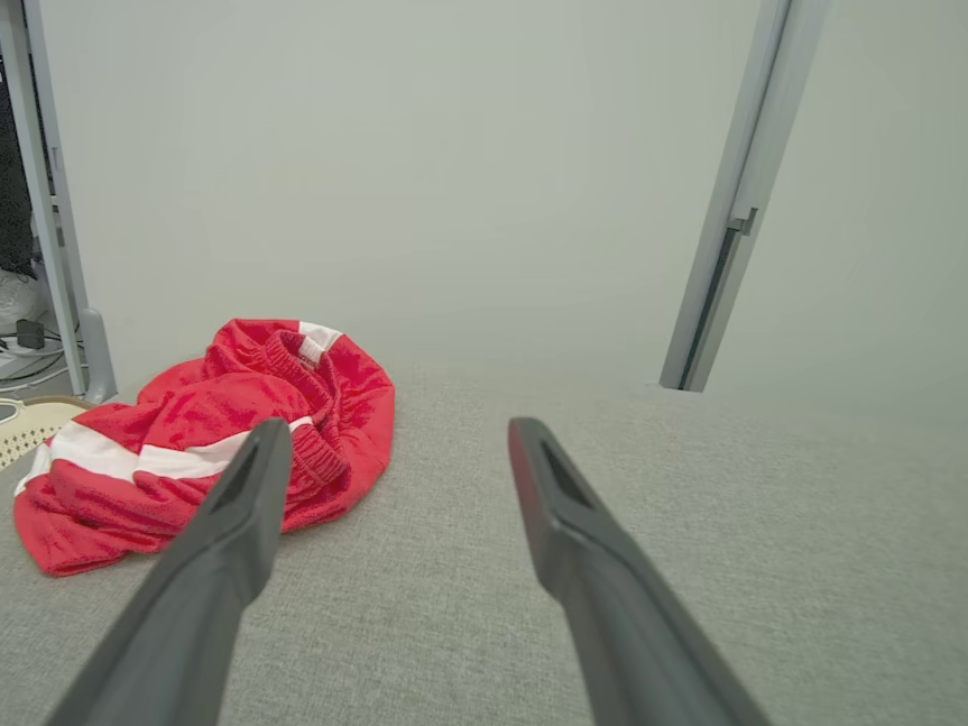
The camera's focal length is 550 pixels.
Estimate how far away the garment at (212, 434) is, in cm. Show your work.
Physical span: about 23.0 cm
Edge pixels: (28, 471), (395, 399)
Span in pixels = sqrt((395 - 28)^2 + (471 - 399)^2) = 374 px
Depth = focal length * physical span / span in pixels = 550 * 23.0 / 374 = 33.8 cm
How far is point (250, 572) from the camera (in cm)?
8.0
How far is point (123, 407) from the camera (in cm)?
34.9
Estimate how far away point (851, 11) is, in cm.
59.5
